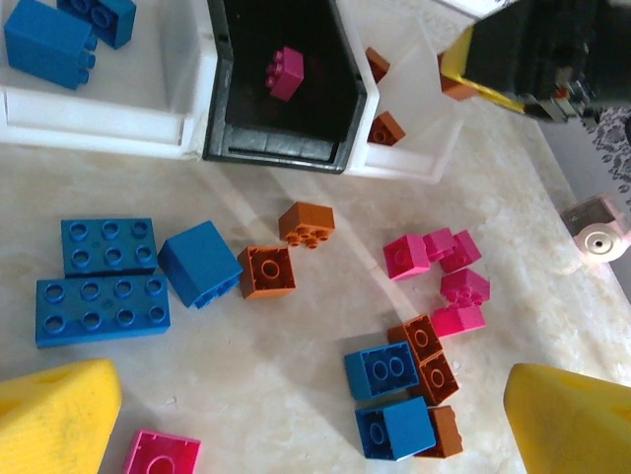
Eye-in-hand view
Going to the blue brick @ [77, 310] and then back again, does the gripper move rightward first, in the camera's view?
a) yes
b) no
b

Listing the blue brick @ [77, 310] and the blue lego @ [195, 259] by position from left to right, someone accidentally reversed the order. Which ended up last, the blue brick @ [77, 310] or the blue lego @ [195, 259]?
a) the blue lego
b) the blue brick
b

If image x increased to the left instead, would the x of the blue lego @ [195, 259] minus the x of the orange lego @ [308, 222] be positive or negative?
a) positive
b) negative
a

